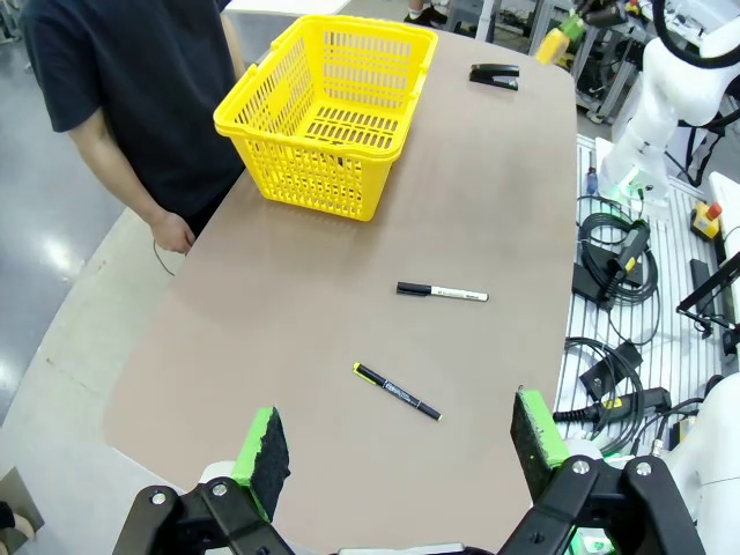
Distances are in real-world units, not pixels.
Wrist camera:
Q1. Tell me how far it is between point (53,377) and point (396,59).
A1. 1.73 m

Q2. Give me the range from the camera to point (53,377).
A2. 1.37 m

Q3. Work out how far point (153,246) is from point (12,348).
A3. 0.88 m

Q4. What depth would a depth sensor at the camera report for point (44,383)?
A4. 1.36 m

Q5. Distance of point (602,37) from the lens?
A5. 2.09 m

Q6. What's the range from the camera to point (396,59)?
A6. 0.69 m

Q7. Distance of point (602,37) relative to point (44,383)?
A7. 3.61 m

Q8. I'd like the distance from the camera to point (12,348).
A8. 1.41 m

